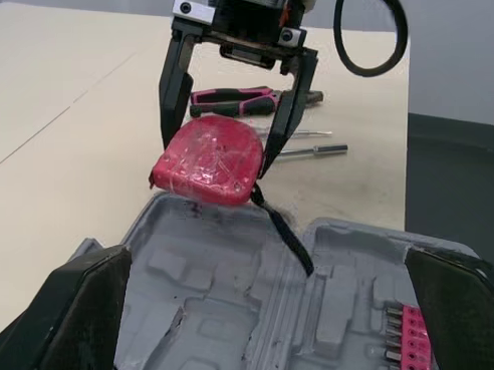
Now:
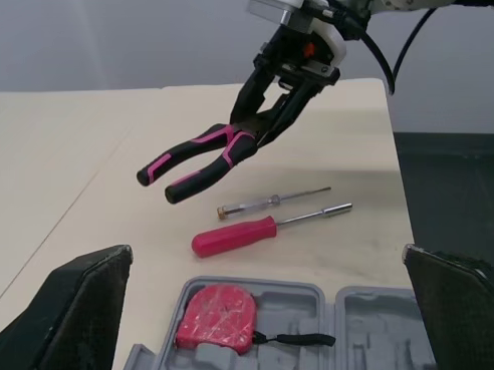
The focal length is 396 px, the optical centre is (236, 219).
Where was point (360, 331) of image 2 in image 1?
[326, 262]
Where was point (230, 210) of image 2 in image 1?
hidden
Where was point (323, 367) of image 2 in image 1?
[278, 289]
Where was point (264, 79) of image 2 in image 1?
moved
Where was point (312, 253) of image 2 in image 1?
[295, 187]
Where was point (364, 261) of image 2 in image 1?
[348, 201]
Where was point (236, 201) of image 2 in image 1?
hidden
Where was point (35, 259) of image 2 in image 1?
[13, 157]
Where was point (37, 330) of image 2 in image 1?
on the gripper
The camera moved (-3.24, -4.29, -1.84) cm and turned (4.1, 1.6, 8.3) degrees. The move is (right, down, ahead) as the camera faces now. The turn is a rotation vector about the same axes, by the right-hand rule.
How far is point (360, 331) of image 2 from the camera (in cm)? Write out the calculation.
Match in image 1: (326, 262)
Lens distortion: small
With the camera's turn undone = (326, 262) rotated by (-4.1, -1.6, -8.3) degrees = (323, 278)
Parallax in y = 278 - 331 = -53 px
Pixels from centre = 278 - 219 = 59 px
Depth = (focal length * move down - pixels from centre * move ahead) / parallax = (396 * (-4.29) - 59 * (-1.84)) / (-53) = (-1698.84 - (-108.56)) / (-53) = -1590.28 / (-53) = 30.0 cm
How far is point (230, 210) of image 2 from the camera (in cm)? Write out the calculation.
Match in image 1: hidden, so can't triangulate
Depth ~ 43.4 cm
